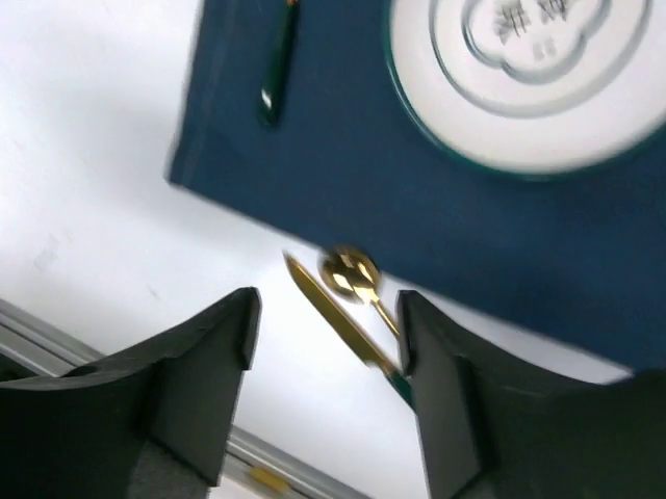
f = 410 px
Which way should the end effector shift to line up with the green-rimmed plate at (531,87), left or right? Format: JSON
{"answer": "right"}
Compute the distance along the gripper's forward axis from the finger tips to the navy placemat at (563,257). Use metres. Format: JSON
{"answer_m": 0.079}
How far sideways must you move the gripper to be aligned with the spoon at (348,270)? Use metres. Format: JSON Positive means right.
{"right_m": 0.009}
The navy placemat sideways from the fingers: how far? Use metres. Format: JSON Positive means right.
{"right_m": 0.145}
How far is the knife at (346,326) from my fingertips? Use metres. Format: JSON
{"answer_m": 0.165}
What is the remaining forward travel for the fingers to reach the spoon at (348,270)? Use metres. Format: JSON
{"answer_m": 0.095}
